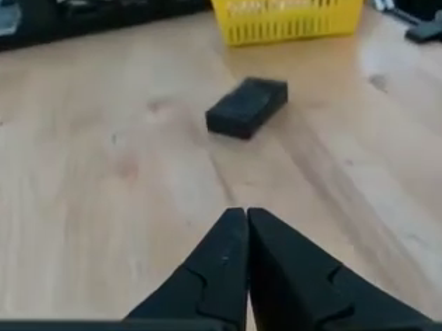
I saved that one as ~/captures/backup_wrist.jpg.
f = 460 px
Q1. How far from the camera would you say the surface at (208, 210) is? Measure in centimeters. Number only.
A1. 25.5

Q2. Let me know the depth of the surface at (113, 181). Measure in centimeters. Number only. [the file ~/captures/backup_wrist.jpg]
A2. 28.5

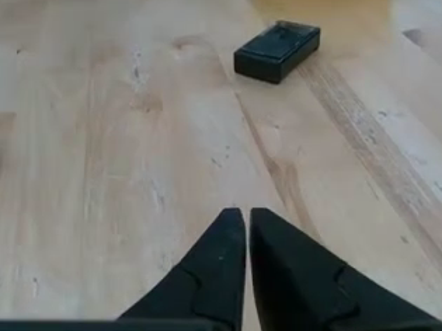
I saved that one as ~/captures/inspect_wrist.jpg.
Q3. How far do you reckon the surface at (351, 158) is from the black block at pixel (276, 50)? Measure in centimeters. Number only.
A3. 10.0

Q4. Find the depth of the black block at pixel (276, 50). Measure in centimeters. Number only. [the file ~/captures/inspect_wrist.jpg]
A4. 29.8

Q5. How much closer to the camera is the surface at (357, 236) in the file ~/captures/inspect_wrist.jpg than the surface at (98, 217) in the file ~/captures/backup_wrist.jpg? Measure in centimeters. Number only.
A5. 6.1

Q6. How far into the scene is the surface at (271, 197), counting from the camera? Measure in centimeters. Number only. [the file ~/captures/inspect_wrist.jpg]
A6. 21.8

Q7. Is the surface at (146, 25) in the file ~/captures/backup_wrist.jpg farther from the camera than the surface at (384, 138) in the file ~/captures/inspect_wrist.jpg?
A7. yes

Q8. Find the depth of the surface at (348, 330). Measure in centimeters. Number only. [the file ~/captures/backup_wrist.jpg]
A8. 5.5

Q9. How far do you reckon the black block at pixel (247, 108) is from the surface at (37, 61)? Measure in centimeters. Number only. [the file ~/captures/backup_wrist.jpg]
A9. 28.0

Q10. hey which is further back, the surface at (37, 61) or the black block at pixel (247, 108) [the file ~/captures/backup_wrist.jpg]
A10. surface at (37, 61)

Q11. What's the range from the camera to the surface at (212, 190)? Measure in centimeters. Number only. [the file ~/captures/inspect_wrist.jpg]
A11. 22.3

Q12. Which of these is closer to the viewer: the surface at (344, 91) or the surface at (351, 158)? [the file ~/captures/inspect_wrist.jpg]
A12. surface at (351, 158)

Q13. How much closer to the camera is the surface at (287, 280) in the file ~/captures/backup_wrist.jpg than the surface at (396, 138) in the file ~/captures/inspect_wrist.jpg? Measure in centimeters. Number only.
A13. 17.5

